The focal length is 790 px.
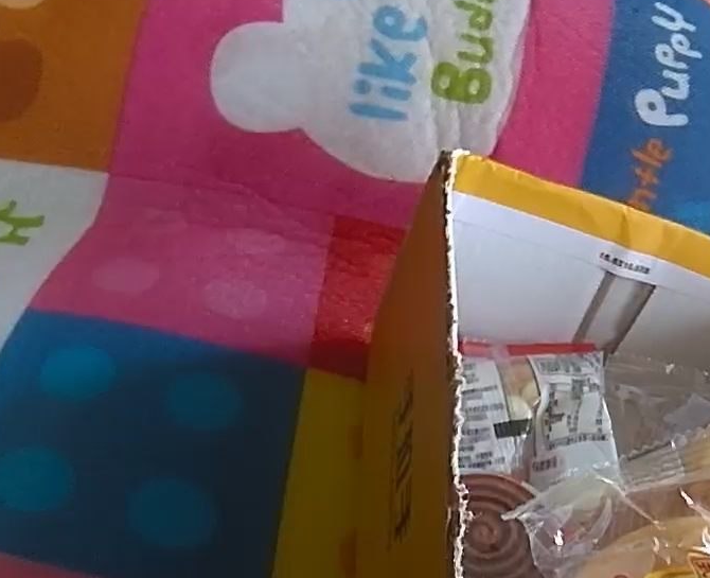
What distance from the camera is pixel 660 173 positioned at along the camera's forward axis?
339 millimetres

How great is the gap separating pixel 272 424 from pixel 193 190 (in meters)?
0.132

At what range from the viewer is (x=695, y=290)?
0.253m

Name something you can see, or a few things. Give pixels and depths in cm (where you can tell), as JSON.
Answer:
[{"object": "cardboard box", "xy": [427, 472]}, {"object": "patchwork play mat", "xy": [57, 282], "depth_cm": 27.5}]

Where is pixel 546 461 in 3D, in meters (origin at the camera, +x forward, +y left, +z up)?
(0.213, -0.053, -0.047)

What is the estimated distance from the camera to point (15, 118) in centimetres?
31.7

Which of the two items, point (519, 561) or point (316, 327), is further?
point (316, 327)

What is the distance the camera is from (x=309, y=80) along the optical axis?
0.329m

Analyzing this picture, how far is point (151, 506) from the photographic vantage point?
20.3 centimetres

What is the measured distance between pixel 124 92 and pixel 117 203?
48mm

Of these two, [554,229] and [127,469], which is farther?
[554,229]

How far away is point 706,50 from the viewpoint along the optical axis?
1.113 feet

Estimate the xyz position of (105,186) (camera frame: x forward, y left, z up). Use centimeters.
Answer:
(32.4, 10.5, 4.6)

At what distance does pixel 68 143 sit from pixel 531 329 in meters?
0.205

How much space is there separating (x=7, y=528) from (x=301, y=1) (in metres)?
0.242

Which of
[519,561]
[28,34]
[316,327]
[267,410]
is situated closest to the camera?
[519,561]

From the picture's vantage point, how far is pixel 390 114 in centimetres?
33.1

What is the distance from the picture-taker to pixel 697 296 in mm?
254
